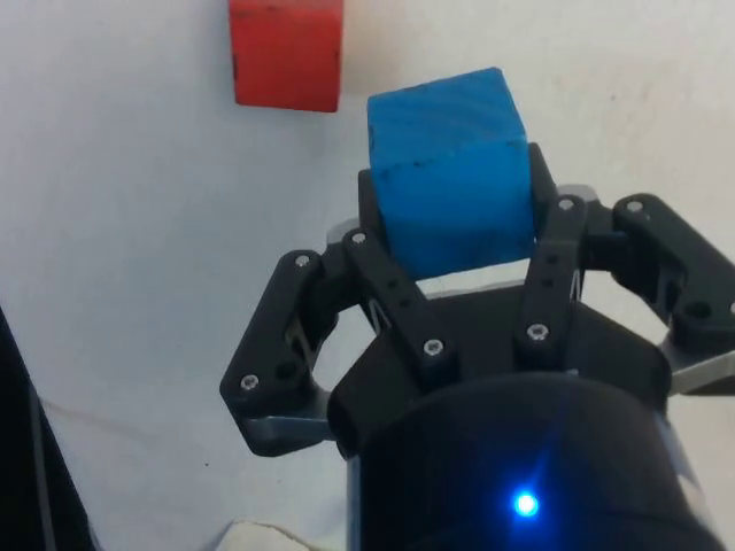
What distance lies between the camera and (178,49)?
1.218 ft

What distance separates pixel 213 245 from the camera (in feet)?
1.49

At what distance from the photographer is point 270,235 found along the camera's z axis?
44.8 centimetres

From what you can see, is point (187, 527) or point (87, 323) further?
point (187, 527)

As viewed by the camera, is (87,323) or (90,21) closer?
(90,21)

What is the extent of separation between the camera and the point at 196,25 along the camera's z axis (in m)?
0.36

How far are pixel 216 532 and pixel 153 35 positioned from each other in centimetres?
47.7

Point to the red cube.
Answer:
(286, 53)

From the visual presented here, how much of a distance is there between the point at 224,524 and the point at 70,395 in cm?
20.4

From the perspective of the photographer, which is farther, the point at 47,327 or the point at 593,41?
the point at 47,327

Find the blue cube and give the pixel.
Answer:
(453, 168)

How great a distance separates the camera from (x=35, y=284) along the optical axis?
475mm

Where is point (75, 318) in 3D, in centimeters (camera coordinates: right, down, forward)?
(-20.7, 2.2, 49.5)

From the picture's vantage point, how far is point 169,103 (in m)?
0.39

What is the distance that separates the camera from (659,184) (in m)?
0.42

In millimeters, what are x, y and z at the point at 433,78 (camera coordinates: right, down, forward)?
(35, -113, 380)

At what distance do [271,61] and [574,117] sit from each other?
0.17 meters

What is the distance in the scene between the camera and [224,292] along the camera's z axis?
479mm

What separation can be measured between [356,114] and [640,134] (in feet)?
0.53
